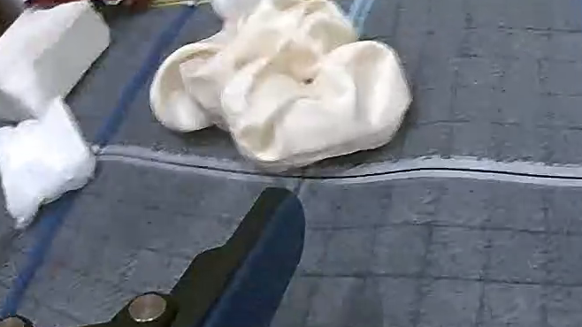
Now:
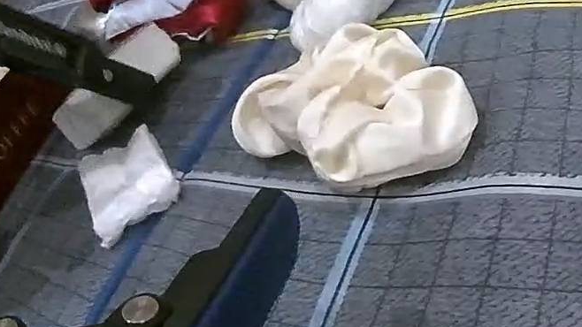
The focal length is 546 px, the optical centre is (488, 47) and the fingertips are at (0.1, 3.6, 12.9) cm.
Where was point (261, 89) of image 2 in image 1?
[183, 59]
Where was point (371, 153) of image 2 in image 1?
[299, 131]
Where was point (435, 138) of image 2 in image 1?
[367, 116]
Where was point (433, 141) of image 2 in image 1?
[365, 120]
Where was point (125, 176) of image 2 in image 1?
[40, 150]
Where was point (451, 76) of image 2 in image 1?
[383, 51]
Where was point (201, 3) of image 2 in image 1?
out of view
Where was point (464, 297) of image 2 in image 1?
[402, 287]
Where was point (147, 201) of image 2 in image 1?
[63, 178]
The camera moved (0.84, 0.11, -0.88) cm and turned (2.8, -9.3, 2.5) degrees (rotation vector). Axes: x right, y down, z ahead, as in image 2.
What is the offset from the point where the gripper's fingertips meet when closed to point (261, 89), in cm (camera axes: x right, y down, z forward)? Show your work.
Match in image 1: (183, 59)
Lens distortion: too large to triangulate
Depth by eye ≈ 20.1 cm
Right of the camera ≈ -8.9 cm
Down from the camera ≈ 1.7 cm
Offset = (right, down, depth) - fingertips = (-8.9, 1.7, 20.1) - (0.1, 3.6, 12.9) = (-9.0, -1.9, 7.2) cm
Between the fingers? no
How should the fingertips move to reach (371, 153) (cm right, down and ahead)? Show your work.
Match in image 1: (299, 131)
Lens distortion: too large to triangulate
Depth by eye ≈ 17.5 cm
Right of the camera ≈ -3.9 cm
Down from the camera ≈ 3.5 cm
Offset = (right, down, depth) - fingertips = (-3.9, 3.5, 17.5) - (0.1, 3.6, 12.9) = (-4.0, -0.1, 4.6) cm
Between the fingers? no
